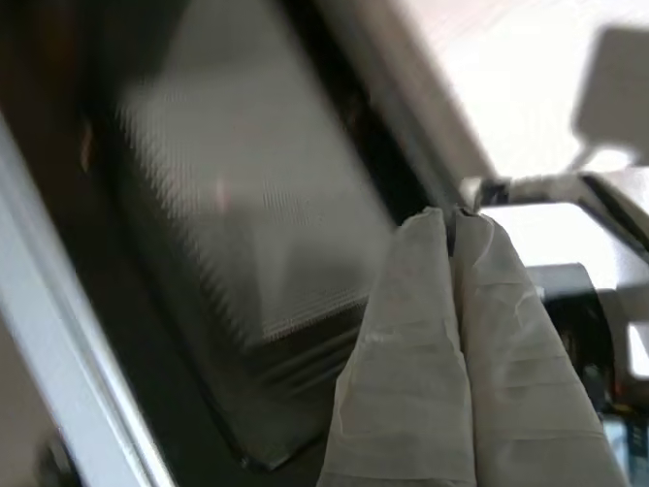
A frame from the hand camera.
If you measured from the camera, would the spot at pixel <531, 57> or the spot at pixel <358, 2> be closer?
Answer:
The spot at pixel <531, 57>
Guess how far the spot at pixel <450, 74> is from the lens. [centimeters]
Answer:
38.9 centimeters
What depth would a depth sensor at the camera report for the spot at pixel <548, 46> in centimeters?
Answer:
35.3 centimeters
Estimate how far the spot at pixel <468, 36> lies from the spot at pixel <531, 57> in the physical scene. [centimeters]
Answer:
4.2 centimeters
What is the Euclidean distance between the spot at pixel <548, 46> and the spot at pixel <450, 74> in centimeters?
Answer:
6.2 centimeters
So how far away from us is the spot at pixel <450, 92> in this picture in centimeters?
Answer:
39.1 centimeters
How much distance lies between the spot at pixel <358, 2> and the spot at pixel <450, 92>, point to point in centimeters?
Answer:
8.9 centimeters
At what distance from the camera does the spot at pixel <440, 125> appear in centimeters?
Answer:
39.9 centimeters
